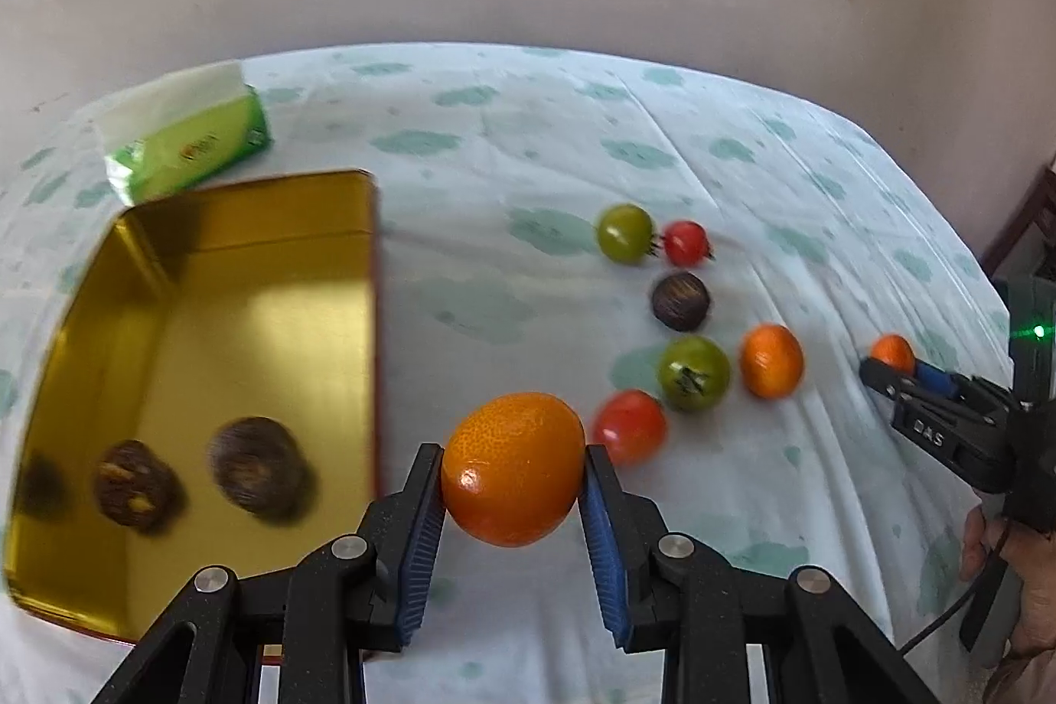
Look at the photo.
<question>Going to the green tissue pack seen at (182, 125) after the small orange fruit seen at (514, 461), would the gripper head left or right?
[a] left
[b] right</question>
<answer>[a]</answer>
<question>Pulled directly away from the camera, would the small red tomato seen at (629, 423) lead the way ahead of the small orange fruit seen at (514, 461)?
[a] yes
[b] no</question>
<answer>[a]</answer>
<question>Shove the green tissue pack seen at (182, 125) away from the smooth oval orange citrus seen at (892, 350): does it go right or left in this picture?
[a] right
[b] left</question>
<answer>[b]</answer>
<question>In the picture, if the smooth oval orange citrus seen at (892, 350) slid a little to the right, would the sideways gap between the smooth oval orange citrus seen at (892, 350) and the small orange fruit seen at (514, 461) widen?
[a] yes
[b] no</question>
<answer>[a]</answer>
